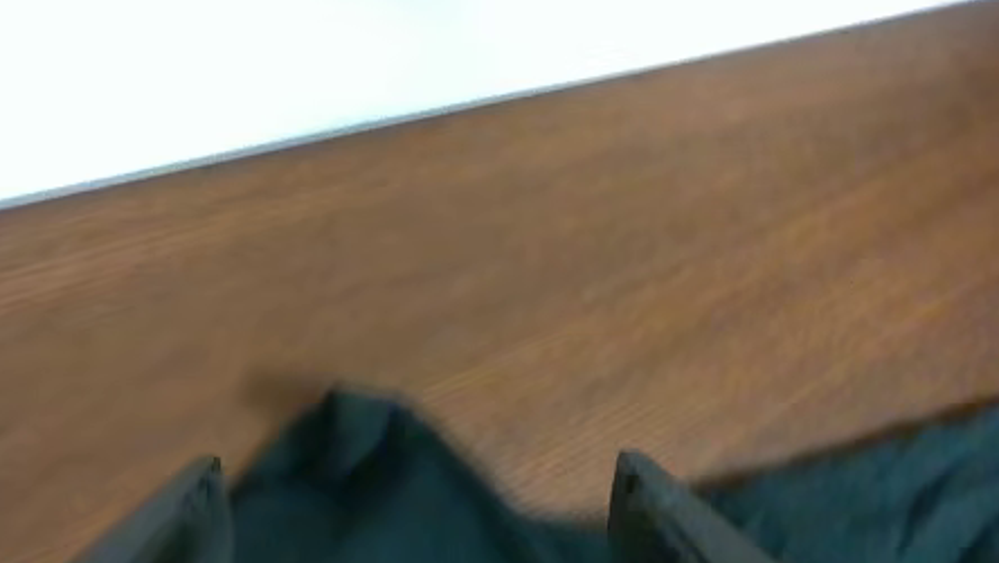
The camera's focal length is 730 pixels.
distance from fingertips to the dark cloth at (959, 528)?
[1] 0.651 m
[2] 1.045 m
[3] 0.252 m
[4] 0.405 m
[3] 0.252 m
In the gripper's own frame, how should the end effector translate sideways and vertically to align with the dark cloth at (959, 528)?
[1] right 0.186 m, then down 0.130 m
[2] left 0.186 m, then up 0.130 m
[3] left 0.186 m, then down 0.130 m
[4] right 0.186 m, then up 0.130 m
[1] right 0.186 m, then down 0.130 m
